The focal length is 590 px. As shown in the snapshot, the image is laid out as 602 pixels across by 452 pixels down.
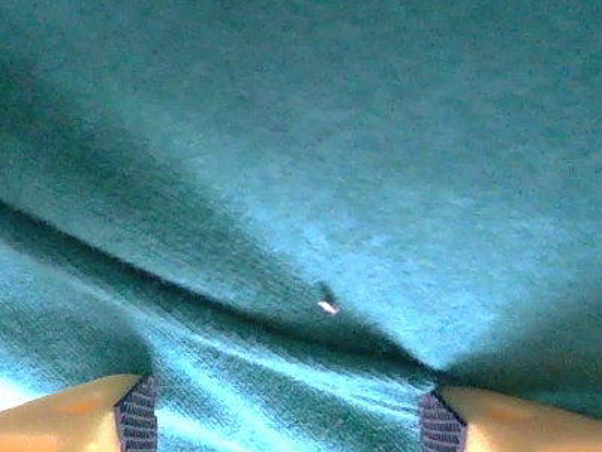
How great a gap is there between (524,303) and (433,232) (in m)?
0.015

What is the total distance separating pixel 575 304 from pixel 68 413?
0.209 ft

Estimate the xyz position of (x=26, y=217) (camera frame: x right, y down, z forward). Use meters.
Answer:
(-0.041, -0.001, 0.087)

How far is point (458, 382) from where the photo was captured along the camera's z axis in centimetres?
8.8

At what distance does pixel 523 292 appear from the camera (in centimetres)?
6.9

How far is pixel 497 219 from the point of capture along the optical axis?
62 millimetres

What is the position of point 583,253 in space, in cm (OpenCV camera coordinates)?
(3.0, 0.3, 6.2)

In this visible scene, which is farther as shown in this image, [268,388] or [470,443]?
[268,388]

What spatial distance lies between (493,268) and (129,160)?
45 millimetres

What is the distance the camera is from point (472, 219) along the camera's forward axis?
6.3cm

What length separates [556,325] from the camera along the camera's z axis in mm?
72

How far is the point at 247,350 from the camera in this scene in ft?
0.286

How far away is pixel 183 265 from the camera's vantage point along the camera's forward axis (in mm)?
84

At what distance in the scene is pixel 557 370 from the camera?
0.254 ft

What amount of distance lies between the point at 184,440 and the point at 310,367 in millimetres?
40

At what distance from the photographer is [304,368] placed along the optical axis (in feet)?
0.283

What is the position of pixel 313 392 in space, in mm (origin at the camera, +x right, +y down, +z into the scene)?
(2, 27, 97)

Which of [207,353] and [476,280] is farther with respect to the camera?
[207,353]
